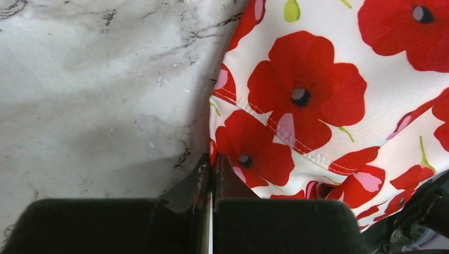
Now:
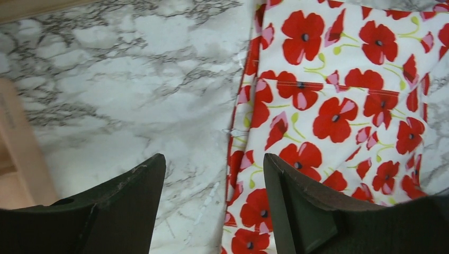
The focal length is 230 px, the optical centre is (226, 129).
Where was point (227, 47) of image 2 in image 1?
out of view
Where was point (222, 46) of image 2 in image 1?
out of view
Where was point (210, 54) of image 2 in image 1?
out of view
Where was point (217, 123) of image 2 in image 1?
[149, 100]
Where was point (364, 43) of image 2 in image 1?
out of view
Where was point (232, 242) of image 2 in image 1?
out of view
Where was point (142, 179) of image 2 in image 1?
on the gripper
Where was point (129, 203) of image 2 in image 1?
on the gripper
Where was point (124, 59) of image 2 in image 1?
out of view
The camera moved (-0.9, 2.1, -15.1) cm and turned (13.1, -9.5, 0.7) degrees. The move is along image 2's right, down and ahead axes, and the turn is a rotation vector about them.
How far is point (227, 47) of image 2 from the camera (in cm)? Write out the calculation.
Same point in image 1: out of view, so can't triangulate
Estimated depth ≈ 27.5 cm
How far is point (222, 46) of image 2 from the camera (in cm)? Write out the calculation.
Same point in image 1: out of view, so can't triangulate
Estimated depth ≈ 27.3 cm
